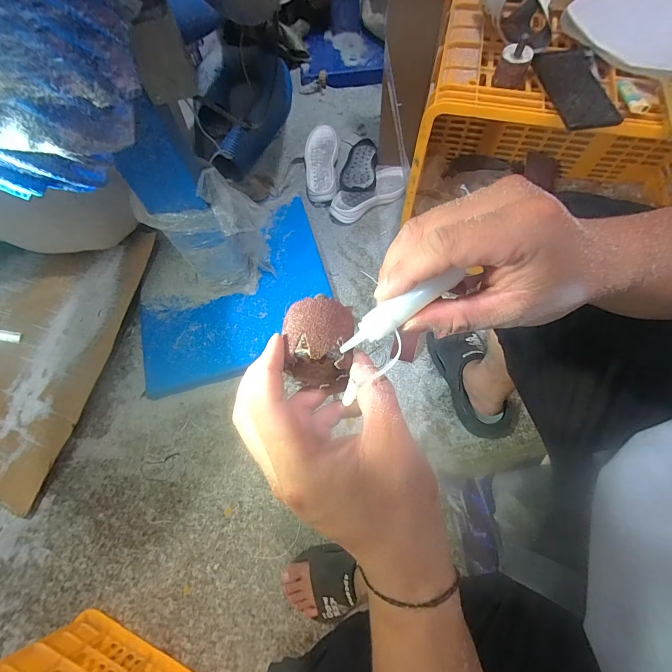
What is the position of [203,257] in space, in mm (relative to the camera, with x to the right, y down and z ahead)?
(-301, -178, 756)

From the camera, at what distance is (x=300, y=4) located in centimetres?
124.9

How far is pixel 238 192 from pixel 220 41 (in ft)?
3.050

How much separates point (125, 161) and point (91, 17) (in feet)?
1.448

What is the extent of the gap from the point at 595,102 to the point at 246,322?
76.0cm

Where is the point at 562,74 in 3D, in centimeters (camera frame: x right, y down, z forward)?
(34.5, -39.8, 50.8)

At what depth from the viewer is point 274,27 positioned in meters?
1.145

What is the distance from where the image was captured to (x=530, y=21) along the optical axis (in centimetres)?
55.8

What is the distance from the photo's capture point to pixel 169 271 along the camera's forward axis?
36.21 inches

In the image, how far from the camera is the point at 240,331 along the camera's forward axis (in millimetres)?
844

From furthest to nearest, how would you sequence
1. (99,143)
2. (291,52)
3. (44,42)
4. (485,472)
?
(291,52) > (485,472) > (99,143) > (44,42)

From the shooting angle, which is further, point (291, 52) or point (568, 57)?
point (291, 52)

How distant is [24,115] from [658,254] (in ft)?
1.205

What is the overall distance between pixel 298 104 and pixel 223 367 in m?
1.007

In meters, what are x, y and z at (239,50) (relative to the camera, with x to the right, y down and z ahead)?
(-0.348, -1.025, 1.199)

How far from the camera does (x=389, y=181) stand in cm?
104.3

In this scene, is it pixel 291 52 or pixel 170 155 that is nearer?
pixel 170 155

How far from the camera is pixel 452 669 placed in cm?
16.0

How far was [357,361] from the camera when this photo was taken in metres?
0.193

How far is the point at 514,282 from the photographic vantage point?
0.169 meters

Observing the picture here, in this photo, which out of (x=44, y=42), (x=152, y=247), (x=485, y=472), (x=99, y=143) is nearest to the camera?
(x=44, y=42)

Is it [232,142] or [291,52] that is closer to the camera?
[232,142]

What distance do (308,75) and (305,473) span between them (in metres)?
1.473
